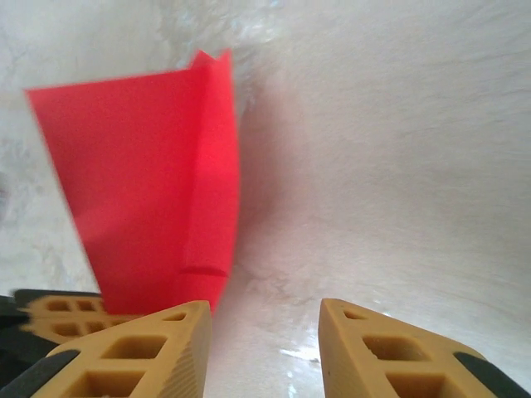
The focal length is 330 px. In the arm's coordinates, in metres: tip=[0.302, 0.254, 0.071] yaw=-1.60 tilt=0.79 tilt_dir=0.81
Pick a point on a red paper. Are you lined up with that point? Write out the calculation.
Red paper: pixel (143, 147)
Going straight down, the gripper lands at: (348, 278)
Gap right in the picture ≈ -0.072 m
Gap up in the picture ≈ 0.057 m
Picture right, in the arm's axes = (cos(yaw), sin(yaw)) = (cos(-1.60), sin(-1.60)) = (-0.029, -1.000)
Picture up, in the arm's axes = (-sin(yaw), cos(yaw)) = (1.000, -0.029)
Move = gap right * picture right + gap up * picture up = -0.072 * (-0.029, -1.000) + 0.057 * (1.000, -0.029) = (0.059, 0.070) m
Goal = tip + move = (0.302, 0.254) + (0.059, 0.070) = (0.361, 0.324) m
Length of the move = sqrt(0.059^2 + 0.070^2) = 0.092 m
Lined up (within 0.02 m)? 0.092 >= 0.02, so no
